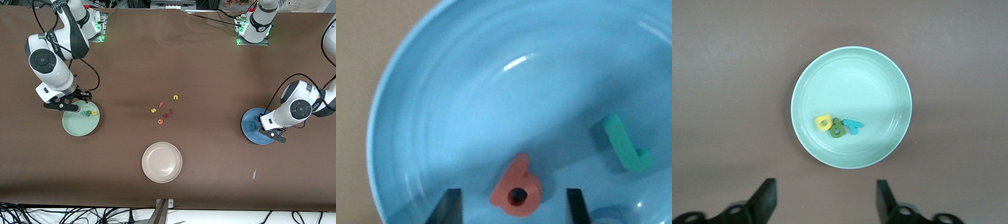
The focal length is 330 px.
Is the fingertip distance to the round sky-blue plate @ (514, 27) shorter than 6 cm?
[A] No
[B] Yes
A
